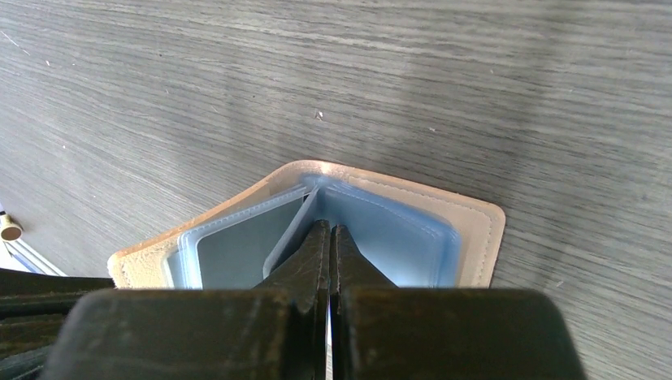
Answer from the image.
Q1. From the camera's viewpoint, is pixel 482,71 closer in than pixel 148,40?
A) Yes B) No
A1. A

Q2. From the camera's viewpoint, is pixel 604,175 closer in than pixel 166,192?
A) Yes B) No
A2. A

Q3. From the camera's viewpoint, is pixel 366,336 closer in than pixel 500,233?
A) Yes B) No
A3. A

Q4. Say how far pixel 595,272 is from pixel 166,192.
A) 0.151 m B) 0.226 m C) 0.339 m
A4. B

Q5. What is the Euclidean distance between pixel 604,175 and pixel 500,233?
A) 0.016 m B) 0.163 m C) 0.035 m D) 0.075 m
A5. C

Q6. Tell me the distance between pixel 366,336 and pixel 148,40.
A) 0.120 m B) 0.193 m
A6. B

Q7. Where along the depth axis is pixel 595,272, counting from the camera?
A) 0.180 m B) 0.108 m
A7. B

